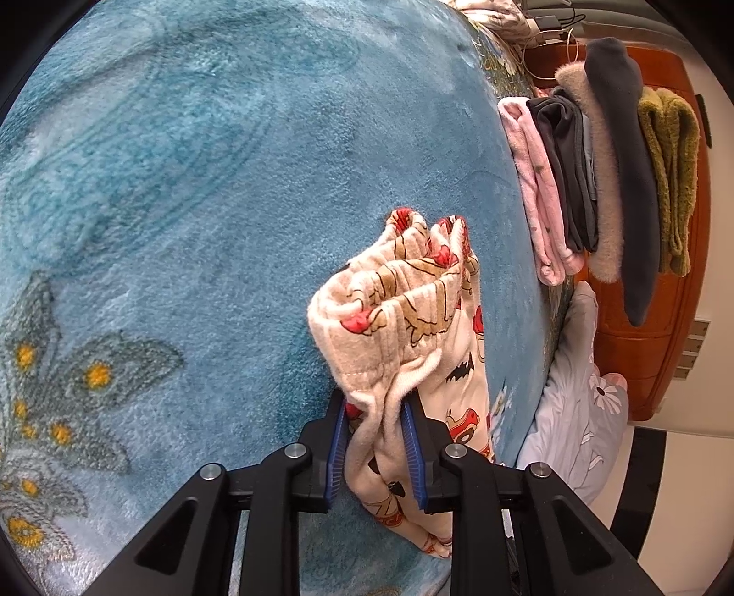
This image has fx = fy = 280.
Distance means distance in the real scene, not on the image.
> Calculate the distance from the point at (352, 530) to the point at (141, 321). No need to be exact.
0.16 meters
> Calculate the distance from the point at (402, 518) to the point at (383, 466). No need to be exact.
0.06 meters
> Calculate the distance from the point at (362, 96) to the point at (479, 226). No need to be exact.
0.15 meters
